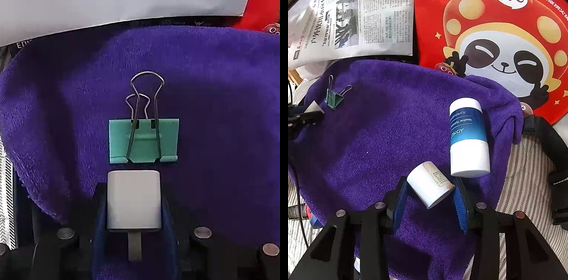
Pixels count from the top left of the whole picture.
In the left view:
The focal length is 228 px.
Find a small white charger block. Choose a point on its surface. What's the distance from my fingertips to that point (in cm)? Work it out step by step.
Where the fingertips would meet: pixel (132, 190), depth ≈ 13.1 cm
Small white charger block: pixel (134, 196), depth ≈ 10.1 cm
Forward = object depth − fingertip depth = 10.1 − 13.1 = -3.0 cm
Right of the fingertips ≈ 0.1 cm
Down from the fingertips ≈ -0.5 cm
Straight-line distance = √(forward² + right² + down²) = √((-3.0)² + 0.1² + (-0.5)²) = 3.0 cm
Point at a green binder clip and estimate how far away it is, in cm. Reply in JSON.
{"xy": [144, 140], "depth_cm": 13.1}
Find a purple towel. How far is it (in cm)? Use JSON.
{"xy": [247, 115], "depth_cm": 16.1}
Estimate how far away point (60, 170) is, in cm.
11.6
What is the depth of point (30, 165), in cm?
10.3
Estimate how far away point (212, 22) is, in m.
0.173
